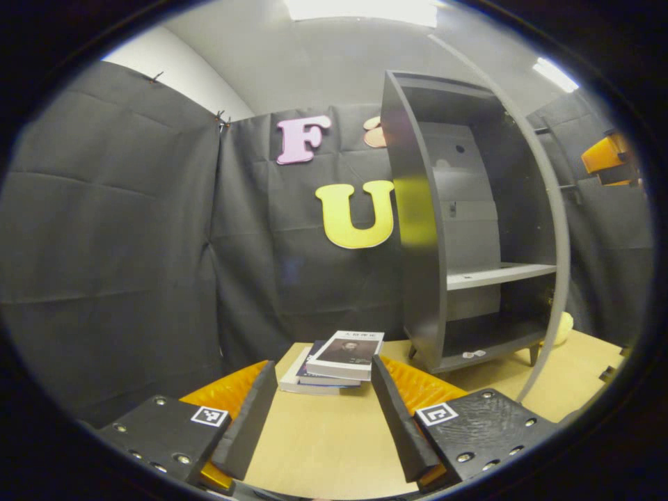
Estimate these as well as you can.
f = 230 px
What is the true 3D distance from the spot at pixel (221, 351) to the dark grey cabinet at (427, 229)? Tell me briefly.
Roughly 17.9 inches in a straight line.

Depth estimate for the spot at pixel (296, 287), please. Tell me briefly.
15.5 inches, roughly.

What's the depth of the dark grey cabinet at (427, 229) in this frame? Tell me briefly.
Approximately 7.5 inches.

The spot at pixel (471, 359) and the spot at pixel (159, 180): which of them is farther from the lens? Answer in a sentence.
The spot at pixel (159, 180), it's more distant.

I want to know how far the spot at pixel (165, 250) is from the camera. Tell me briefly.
About 11.7 inches from the camera.

